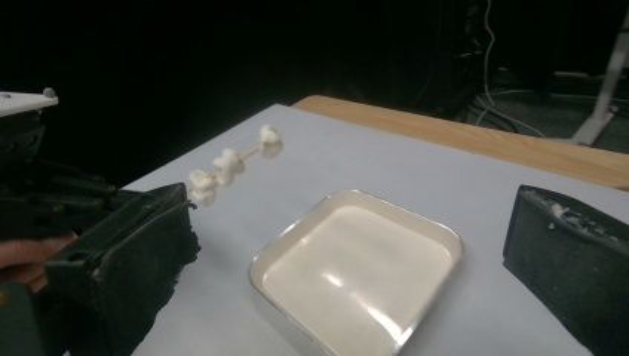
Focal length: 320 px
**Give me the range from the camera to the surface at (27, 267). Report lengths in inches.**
9.1

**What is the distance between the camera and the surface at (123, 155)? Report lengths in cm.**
84.3

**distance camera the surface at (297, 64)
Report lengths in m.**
1.299

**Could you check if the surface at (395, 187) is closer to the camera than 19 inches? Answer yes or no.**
Yes

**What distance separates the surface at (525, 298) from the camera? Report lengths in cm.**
23.9

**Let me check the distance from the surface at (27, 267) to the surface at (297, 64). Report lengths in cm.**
119.7

